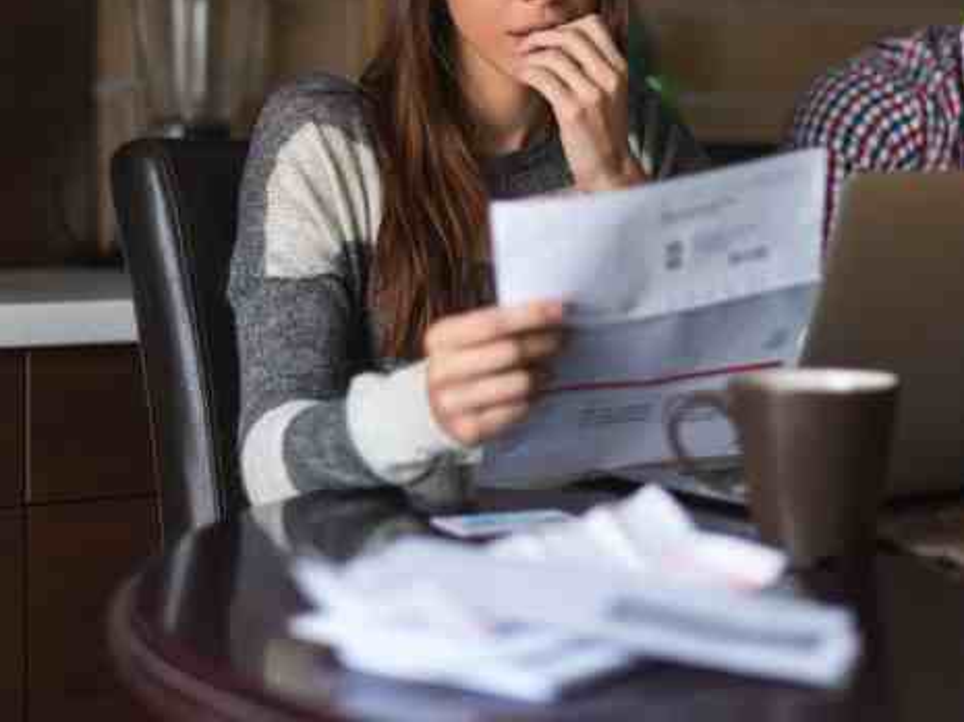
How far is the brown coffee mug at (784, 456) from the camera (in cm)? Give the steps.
Edge pixels: (668, 435), (893, 435)
True size ≈ 11.5 cm
Apparent size = 893 - 668 = 225 px
Focal length ≈ 1930 px
Depth = focal length × true size / apparent size = 1930 × 11.5 / 225 = 98.6 cm
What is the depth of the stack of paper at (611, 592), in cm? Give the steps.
Edge pixels: (296, 634), (852, 613)
True size ≈ 21.8 cm
Apparent size = √((852 - 296)² + (634 - 613)²) = 556 px
Depth = focal length × true size / apparent size = 1930 × 21.8 / 556 = 75.7 cm
